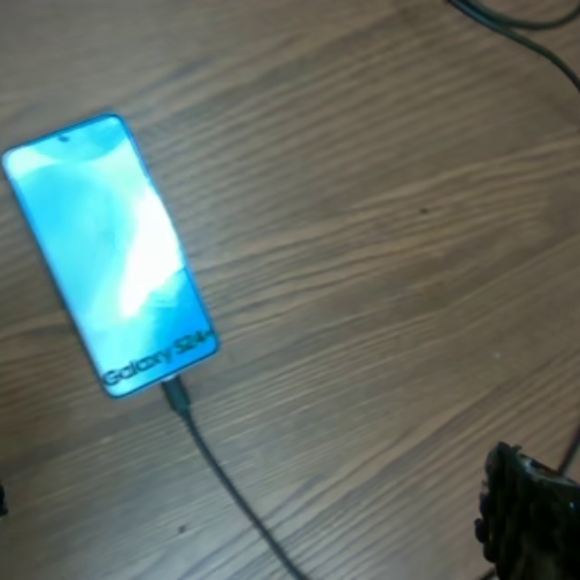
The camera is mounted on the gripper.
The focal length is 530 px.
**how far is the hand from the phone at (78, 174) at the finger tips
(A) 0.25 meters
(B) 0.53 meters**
A

